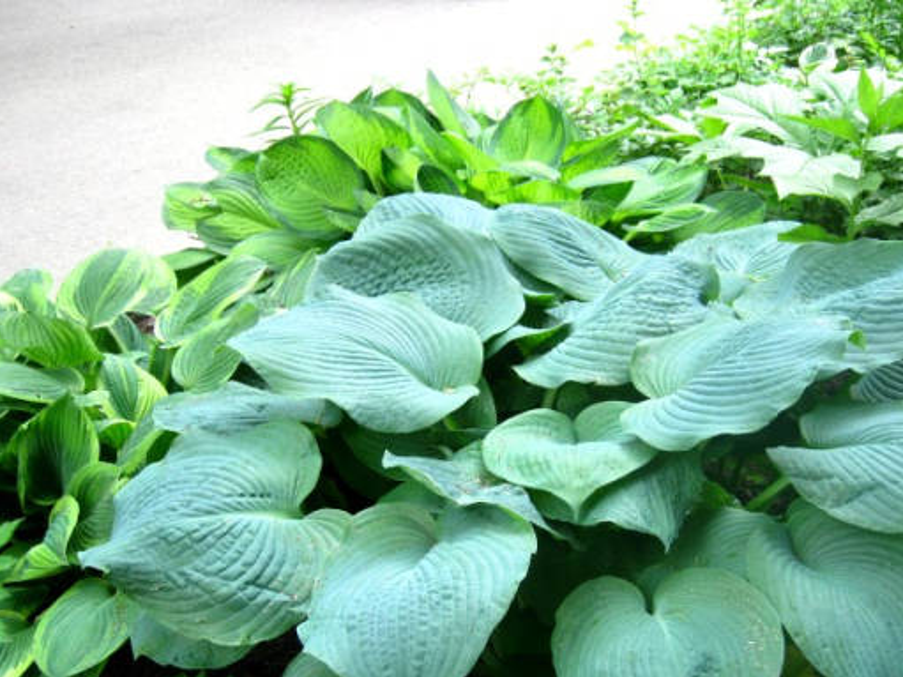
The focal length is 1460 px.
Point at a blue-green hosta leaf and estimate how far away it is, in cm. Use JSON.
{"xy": [221, 534], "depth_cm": 163.9}
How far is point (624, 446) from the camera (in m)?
1.670
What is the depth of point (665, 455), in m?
1.683
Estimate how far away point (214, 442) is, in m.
1.766
